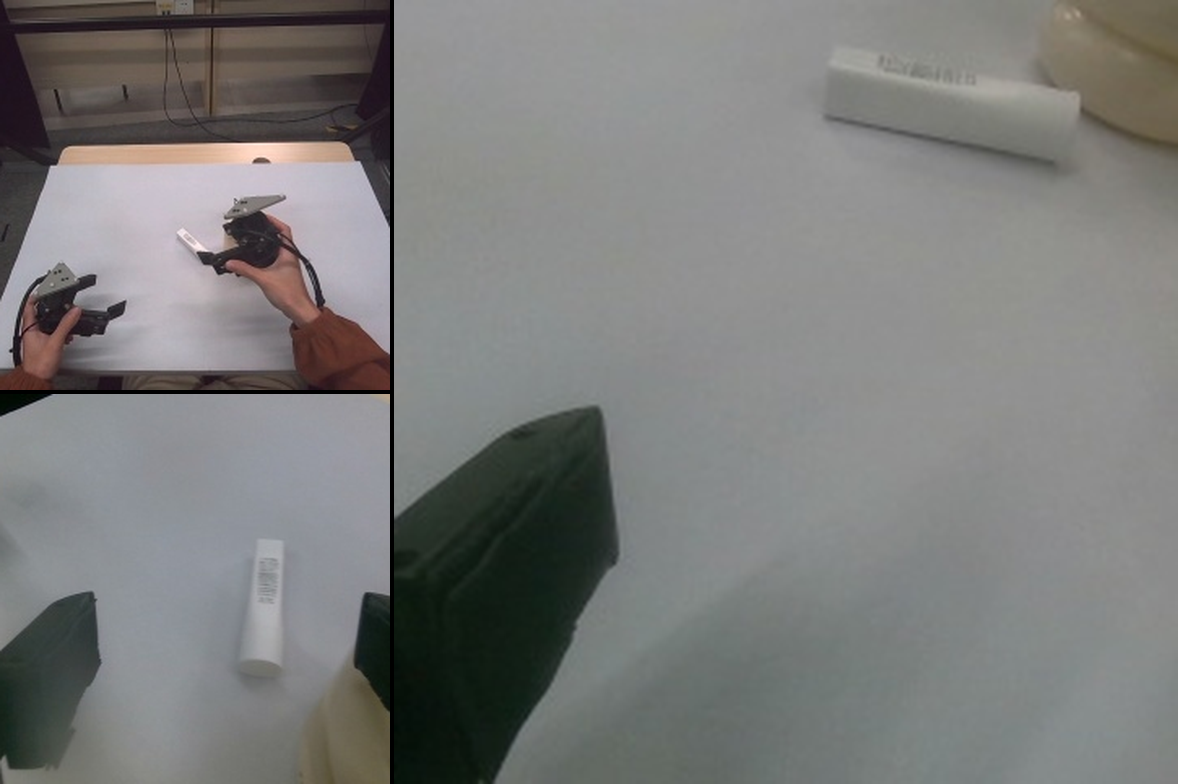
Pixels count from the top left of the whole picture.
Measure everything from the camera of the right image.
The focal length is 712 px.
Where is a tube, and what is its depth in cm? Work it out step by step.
Pixel: (950, 102)
Endpoints: (827, 78), (1076, 133)
Span in the image = √((1076 − 827)² + (133 − 78)²) = 255 px
True span ≈ 8.8 cm
Depth = focal length × true span ÷ span in the image = 712 × 8.8 ÷ 255 = 24.6 cm
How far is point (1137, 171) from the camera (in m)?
0.270
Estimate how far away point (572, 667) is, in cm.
12.2
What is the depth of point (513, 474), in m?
0.073
